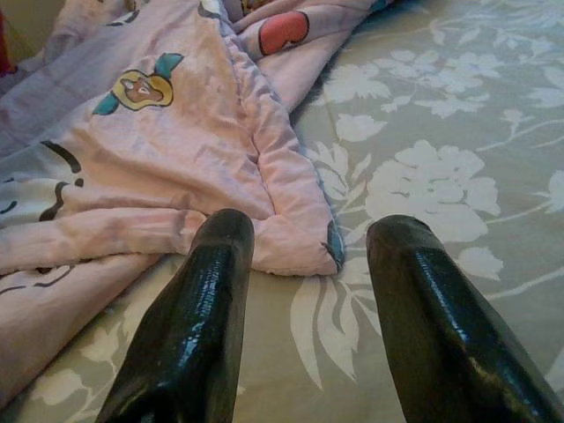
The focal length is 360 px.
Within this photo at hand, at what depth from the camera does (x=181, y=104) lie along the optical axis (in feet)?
1.282

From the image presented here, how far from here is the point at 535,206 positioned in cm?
27.0

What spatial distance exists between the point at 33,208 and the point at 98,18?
0.471 metres

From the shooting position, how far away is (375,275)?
0.102 m

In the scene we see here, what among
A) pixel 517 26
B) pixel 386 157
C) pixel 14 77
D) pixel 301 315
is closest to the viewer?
pixel 301 315

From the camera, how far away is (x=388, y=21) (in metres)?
0.499

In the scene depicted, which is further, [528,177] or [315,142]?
[315,142]

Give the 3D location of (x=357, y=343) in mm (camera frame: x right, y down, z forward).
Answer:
(48, 87, 235)

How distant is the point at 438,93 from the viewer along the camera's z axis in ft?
1.253

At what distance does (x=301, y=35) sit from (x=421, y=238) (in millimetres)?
426

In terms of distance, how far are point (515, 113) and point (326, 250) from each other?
0.241 m

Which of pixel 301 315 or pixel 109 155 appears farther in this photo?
pixel 109 155

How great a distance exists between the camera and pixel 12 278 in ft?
0.924

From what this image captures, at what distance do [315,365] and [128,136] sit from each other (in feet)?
0.933

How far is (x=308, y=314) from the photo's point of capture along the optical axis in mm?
253

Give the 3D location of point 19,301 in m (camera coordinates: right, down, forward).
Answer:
(-0.193, 0.065, 0.257)

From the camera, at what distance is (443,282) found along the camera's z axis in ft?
0.216

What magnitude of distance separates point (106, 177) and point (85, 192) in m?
0.024

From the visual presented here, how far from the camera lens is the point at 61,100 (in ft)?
1.509

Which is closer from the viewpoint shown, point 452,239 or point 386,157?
point 452,239

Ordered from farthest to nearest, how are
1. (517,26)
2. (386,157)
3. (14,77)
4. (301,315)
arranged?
(14,77), (517,26), (386,157), (301,315)

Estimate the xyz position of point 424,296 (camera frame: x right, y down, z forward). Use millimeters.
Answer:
(26, 16, 66)

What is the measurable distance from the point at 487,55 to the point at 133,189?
0.415 meters
